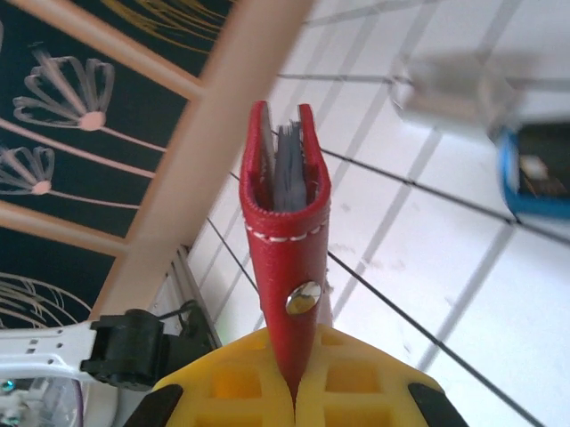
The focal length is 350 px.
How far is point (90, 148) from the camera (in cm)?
63.0
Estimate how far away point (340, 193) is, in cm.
39.5
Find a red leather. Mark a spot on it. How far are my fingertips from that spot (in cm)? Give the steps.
Where the fingertips would meet: at (292, 346), depth ~ 9.3 cm
Red leather: at (288, 242), depth ~ 5.3 cm
Ahead = object depth - fingertip depth = 5.3 - 9.3 = -4.0 cm
Right of the fingertips ~ -0.2 cm
Down from the fingertips ~ -3.1 cm
Total distance = sqrt(ahead**2 + right**2 + down**2) = sqrt((-4.0)**2 + (-0.2)**2 + (-3.1)**2) = 5.1 cm
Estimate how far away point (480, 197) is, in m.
0.26
